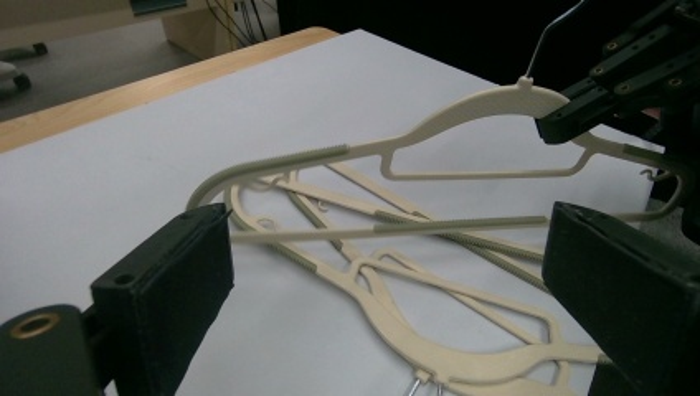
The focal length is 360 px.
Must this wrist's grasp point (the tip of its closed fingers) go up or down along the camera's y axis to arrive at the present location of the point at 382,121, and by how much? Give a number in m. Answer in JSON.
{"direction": "up", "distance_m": 0.101}

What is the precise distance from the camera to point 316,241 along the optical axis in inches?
11.64

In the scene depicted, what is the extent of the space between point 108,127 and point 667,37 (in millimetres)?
478

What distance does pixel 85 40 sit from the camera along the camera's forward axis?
180.9cm

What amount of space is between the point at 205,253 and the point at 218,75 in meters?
0.50

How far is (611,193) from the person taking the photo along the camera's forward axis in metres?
0.37

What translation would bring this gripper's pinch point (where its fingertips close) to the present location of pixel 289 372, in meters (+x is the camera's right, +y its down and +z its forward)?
(-0.047, 0.101, 0.108)

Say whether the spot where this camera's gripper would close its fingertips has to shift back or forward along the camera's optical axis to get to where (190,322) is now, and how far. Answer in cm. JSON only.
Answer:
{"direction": "back", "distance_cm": 3.8}

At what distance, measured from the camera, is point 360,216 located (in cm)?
32.1

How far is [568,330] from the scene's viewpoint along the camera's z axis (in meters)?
0.26

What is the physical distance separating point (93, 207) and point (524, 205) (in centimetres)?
39.0

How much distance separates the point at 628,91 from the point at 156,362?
0.26m

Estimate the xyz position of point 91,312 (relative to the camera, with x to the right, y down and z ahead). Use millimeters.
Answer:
(-45, 20, 62)

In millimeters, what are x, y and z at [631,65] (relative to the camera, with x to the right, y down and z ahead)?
(177, -84, 224)

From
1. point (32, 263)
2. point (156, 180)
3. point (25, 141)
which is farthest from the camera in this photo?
point (25, 141)

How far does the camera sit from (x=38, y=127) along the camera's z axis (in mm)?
397

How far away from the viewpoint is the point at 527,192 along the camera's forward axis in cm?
36.3

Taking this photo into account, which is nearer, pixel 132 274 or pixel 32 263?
pixel 132 274

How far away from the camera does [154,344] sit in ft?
0.21

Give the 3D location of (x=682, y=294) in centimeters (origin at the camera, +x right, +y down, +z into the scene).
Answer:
(5.4, 1.6, 5.8)

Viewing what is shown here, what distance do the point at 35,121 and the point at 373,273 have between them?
42.4cm

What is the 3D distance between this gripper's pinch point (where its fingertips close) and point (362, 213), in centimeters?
20.9

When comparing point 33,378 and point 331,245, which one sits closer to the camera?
point 33,378

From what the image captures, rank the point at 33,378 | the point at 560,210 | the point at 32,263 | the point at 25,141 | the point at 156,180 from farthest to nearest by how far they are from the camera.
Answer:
the point at 25,141
the point at 156,180
the point at 32,263
the point at 560,210
the point at 33,378

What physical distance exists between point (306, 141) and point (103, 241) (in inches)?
8.20

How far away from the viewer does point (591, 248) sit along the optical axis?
0.08 metres

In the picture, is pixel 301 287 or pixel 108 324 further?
pixel 301 287
